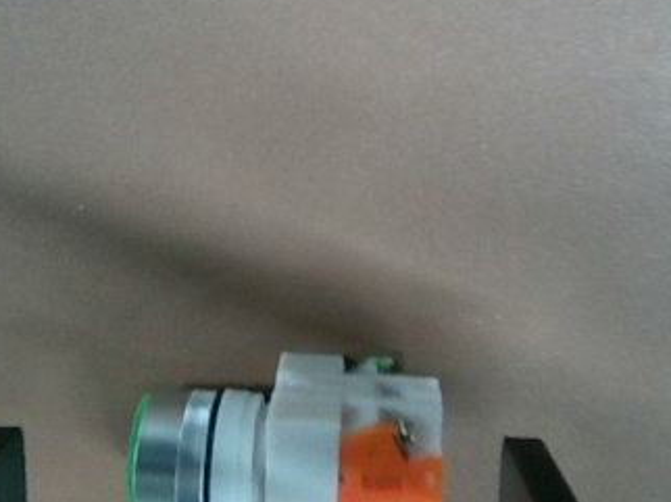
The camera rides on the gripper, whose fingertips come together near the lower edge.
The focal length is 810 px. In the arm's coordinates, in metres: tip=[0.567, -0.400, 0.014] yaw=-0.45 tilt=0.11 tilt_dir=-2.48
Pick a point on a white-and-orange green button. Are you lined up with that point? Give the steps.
White-and-orange green button: at (288, 465)
Going straight down, the gripper lands at: (264, 483)
Error right in the image ≈ 0.005 m
Error up in the image ≈ 0.009 m
Image right, in the arm's axes = (cos(yaw), sin(yaw)) = (cos(-0.45), sin(-0.45)) = (0.900, -0.435)
Image up, in the arm's axes = (-sin(yaw), cos(yaw)) = (0.435, 0.900)
Move = error right · image right + error up · image up = 0.005 · (0.900, -0.435) + 0.009 · (0.435, 0.900) = (0.008, 0.006) m
Goal = tip + move = (0.567, -0.400) + (0.008, 0.006) = (0.575, -0.394) m
Distance to move = √(0.008² + 0.006²) = 0.010 m
Lined up (within 0.02 m)? 0.010 < 0.02, so yes
